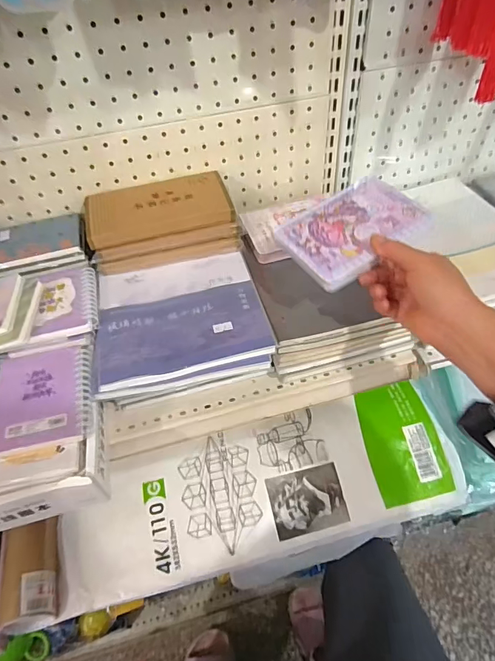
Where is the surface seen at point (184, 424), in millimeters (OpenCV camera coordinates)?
(-73, 109, 497)

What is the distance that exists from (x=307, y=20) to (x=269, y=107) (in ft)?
0.332

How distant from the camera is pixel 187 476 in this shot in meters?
0.634

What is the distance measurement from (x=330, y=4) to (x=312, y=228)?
0.882 feet

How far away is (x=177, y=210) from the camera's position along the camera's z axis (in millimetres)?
543

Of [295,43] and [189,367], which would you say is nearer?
[189,367]

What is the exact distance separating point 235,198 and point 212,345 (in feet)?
0.924

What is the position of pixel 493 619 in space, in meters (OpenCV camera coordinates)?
(0.559, 0.657, 0.974)

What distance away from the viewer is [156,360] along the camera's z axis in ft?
1.453

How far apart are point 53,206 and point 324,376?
16.58 inches

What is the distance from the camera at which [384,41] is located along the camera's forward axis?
1.769 feet

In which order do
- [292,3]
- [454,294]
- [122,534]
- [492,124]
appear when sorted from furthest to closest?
1. [492,124]
2. [122,534]
3. [292,3]
4. [454,294]

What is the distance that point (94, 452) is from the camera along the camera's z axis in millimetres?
413

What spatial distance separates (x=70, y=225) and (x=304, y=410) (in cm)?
44.4

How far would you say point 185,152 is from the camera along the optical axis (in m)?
0.570

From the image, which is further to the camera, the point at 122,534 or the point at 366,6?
the point at 122,534

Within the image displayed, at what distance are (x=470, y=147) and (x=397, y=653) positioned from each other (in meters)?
0.725

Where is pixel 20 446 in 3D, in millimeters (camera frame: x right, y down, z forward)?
(-212, 109, 400)

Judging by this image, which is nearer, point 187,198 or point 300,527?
point 187,198

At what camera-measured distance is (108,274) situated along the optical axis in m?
0.548

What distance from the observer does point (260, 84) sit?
0.537m

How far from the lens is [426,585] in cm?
102.8

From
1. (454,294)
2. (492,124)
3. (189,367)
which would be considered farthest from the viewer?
(492,124)
